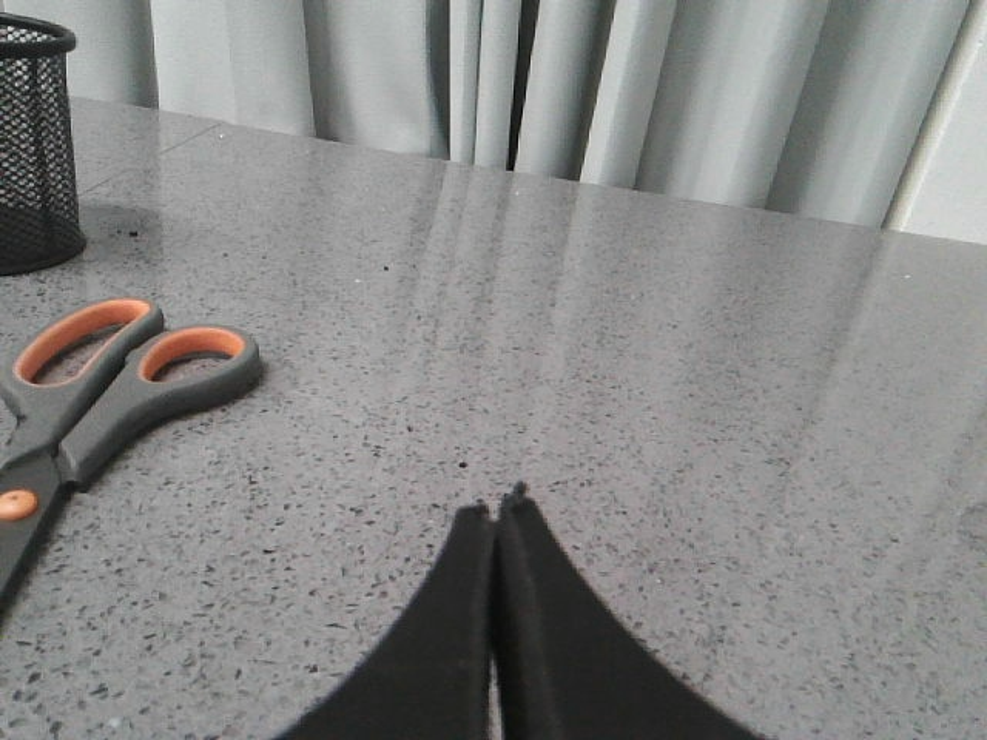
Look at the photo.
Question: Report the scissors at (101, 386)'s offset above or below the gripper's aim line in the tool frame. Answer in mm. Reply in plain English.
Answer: Move the gripper 29 millimetres down.

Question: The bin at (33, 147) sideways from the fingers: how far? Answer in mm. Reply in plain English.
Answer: Maybe 197 millimetres left.

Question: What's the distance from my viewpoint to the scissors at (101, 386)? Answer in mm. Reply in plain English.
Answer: It's roughly 255 millimetres from the lens.

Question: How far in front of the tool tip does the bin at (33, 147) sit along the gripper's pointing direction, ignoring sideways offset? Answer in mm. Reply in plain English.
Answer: Close to 242 millimetres.

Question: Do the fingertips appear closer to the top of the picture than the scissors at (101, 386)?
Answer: No.

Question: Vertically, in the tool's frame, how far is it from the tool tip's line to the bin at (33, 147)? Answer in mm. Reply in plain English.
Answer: Around 39 millimetres up, I think.

